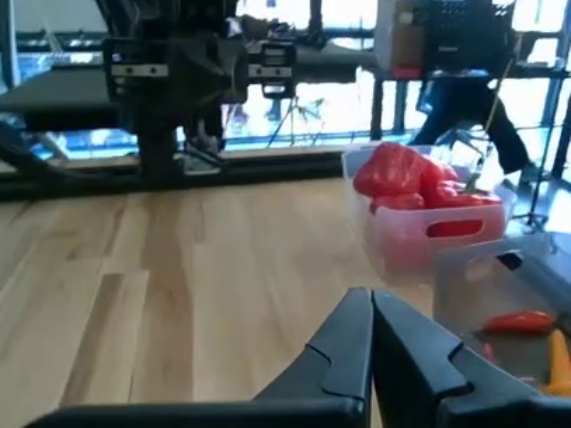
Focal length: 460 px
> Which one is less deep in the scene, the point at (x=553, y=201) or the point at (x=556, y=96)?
point at (x=553, y=201)
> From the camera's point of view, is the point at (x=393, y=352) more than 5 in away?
no
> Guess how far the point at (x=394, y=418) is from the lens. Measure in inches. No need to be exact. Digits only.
3
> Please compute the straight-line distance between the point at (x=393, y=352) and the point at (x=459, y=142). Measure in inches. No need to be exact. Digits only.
154
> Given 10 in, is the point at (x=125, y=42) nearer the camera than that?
no
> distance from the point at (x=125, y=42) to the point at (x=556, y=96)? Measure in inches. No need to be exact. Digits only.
145
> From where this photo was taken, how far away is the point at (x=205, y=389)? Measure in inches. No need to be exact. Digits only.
13
